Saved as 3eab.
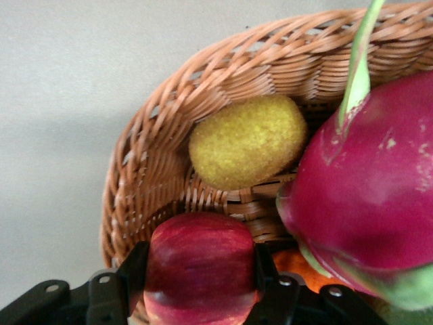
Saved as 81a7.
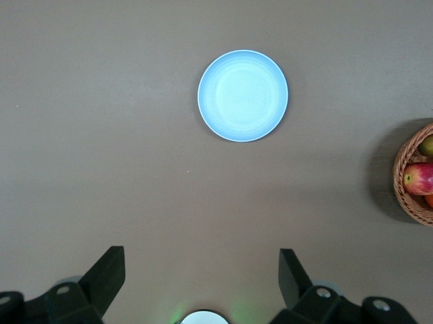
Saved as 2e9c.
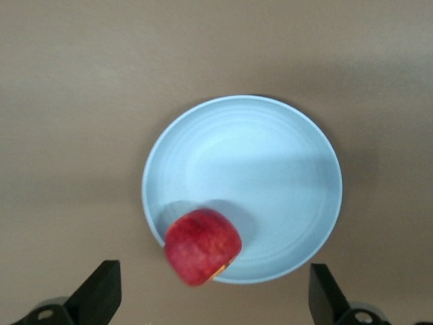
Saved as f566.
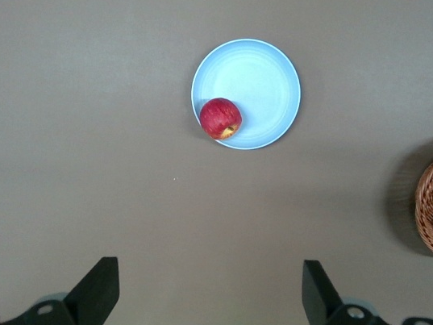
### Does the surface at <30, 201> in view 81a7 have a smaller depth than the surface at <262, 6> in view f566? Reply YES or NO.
NO

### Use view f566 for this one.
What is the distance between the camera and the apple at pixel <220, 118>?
about 53.5 cm

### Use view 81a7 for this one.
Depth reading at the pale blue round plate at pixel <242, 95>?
about 59.7 cm

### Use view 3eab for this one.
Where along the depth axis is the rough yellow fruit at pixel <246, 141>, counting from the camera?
about 13.5 cm

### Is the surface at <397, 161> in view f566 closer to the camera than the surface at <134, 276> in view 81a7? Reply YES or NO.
YES

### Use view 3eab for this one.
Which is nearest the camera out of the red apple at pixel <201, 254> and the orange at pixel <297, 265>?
the red apple

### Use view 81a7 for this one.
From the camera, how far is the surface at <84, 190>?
about 67.7 cm

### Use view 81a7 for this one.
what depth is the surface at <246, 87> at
about 59.3 cm

